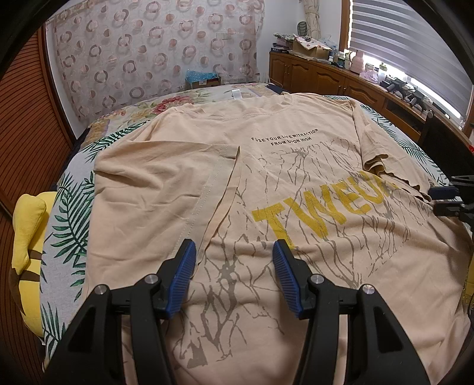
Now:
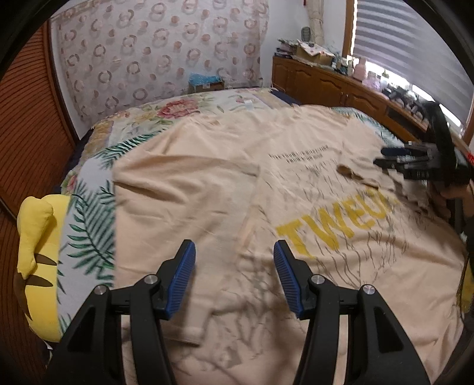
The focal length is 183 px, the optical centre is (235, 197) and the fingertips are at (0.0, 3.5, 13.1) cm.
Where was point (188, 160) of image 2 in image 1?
[165, 146]
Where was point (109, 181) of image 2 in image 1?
[92, 172]
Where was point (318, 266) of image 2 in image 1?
[300, 255]
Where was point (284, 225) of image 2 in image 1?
[263, 209]
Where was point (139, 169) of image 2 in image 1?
[118, 157]
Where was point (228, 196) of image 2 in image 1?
[202, 179]
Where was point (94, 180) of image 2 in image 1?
[79, 172]
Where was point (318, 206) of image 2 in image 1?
[303, 189]
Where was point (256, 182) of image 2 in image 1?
[234, 165]
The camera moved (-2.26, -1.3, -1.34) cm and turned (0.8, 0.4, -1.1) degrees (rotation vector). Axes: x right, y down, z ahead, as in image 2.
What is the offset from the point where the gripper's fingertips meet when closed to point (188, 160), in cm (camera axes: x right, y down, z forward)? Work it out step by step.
Same point in image 1: (165, 146)
Lens distortion: too large to triangulate
Depth ≈ 19.6 cm
Right of the camera ≈ -5.3 cm
Down from the camera ≈ -4.1 cm
From the fingertips = (right, down, depth) - fingertips = (-5.3, -4.1, 19.6) - (0.0, 3.5, 13.1) = (-5.3, -7.6, 6.5) cm
Would closing now pinch that exact spot? no
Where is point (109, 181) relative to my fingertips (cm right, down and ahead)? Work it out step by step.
Same point in image 1: (92, 172)
Lens distortion: too large to triangulate
Depth ≈ 19.9 cm
Right of the camera ≈ -16.8 cm
Down from the camera ≈ -2.0 cm
From the fingertips = (right, down, depth) - fingertips = (-16.8, -2.0, 19.9) - (0.0, 3.5, 13.1) = (-16.8, -5.5, 6.8) cm
Would closing now pinch that exact spot? no
